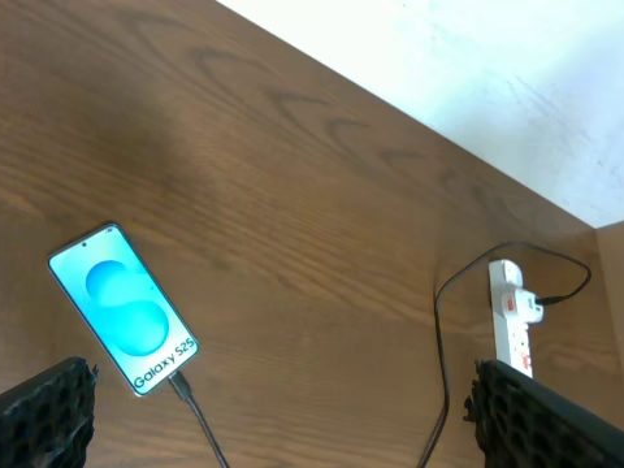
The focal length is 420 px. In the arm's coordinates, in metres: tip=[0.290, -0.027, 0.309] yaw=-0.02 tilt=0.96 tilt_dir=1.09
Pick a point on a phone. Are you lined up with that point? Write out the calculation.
Phone: pixel (126, 310)
Spot straight below the gripper: (71, 391)
Gap right in the image ~ 0.033 m
Gap up in the image ~ 0.069 m
Image right, in the arm's axes = (cos(yaw), sin(yaw)) = (cos(-0.02), sin(-0.02)) = (1.000, -0.020)
Image up, in the arm's axes = (-sin(yaw), cos(yaw)) = (0.020, 1.000)
Move = gap right * image right + gap up * image up = 0.033 * (1.000, -0.020) + 0.069 * (0.020, 1.000) = (0.034, 0.068) m
New position = tip + move = (0.290, -0.027) + (0.034, 0.068) = (0.324, 0.041) m
Distance to move = sqrt(0.034**2 + 0.068**2) = 0.076 m
Lined up (within 0.02 m)? 0.076 >= 0.02, so no
